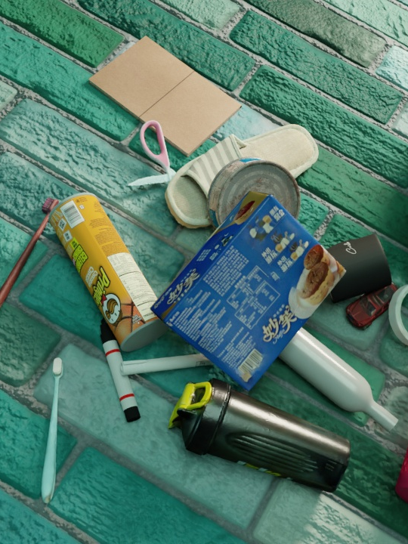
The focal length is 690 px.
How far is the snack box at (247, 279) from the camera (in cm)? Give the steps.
Endpoints: (303, 227), (199, 352)
Actual size ≈ 20.9 cm
Apparent size = √((303 − 199)² + (352 − 227)²) = 163 px
Depth = focal length × actual size / apparent size = 690 × 20.9 / 163 = 88.5 cm
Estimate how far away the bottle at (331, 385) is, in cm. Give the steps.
Endpoints: (290, 342), (394, 427)
Actual size ≈ 18.3 cm
Apparent size = √((394 − 290)² + (427 − 342)²) = 134 px
Depth = focal length × actual size / apparent size = 690 × 18.3 / 134 = 94.2 cm
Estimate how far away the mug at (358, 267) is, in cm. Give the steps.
Endpoints: (330, 292), (391, 274)
Actual size ≈ 9.2 cm
Apparent size = √((391 − 330)² + (292 − 274)²) = 64 px
Depth = focal length × actual size / apparent size = 690 × 9.2 / 64 = 99.2 cm
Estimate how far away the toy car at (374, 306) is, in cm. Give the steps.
Endpoints: (348, 320), (397, 288)
Actual size ≈ 8.6 cm
Apparent size = √((397 − 348)² + (320 − 288)²) = 59 px
Depth = focal length × actual size / apparent size = 690 × 8.6 / 59 = 100.6 cm
